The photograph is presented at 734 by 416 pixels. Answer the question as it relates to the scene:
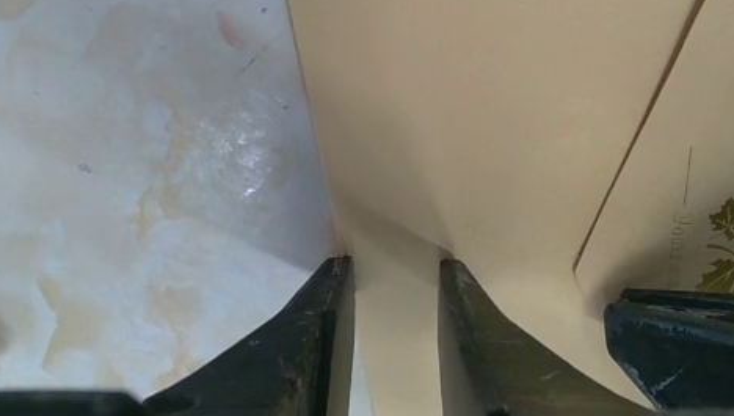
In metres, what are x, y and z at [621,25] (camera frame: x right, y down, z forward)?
(0.047, -0.034, 0.122)

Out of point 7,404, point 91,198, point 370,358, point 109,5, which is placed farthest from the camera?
point 370,358

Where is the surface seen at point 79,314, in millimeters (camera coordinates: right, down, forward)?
(-66, 24, 159)

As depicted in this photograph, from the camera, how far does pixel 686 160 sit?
137 millimetres

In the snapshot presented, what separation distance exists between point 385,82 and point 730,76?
6.7cm

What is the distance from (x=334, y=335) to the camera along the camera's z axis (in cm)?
11.6

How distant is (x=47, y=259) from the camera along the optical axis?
150 mm

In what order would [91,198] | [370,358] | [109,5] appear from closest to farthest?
1. [109,5]
2. [91,198]
3. [370,358]

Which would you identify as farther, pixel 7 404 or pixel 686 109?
pixel 686 109

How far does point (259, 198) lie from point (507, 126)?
0.053 meters

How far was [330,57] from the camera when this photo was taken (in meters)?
0.126

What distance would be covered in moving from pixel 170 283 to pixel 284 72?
57 millimetres

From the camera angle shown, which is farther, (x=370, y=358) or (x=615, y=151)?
(x=370, y=358)

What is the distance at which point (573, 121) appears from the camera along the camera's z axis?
0.132 meters

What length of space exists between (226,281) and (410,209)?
45 mm

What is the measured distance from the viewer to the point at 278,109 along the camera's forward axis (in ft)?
0.432

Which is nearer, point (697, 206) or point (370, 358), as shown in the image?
point (697, 206)

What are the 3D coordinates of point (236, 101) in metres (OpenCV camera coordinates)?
(-0.025, -0.021, 0.131)

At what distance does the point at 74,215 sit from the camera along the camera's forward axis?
0.474 ft

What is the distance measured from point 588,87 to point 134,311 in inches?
4.36

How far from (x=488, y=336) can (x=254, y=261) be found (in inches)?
2.70

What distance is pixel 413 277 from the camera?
152 mm

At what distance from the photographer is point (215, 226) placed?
14.6 centimetres
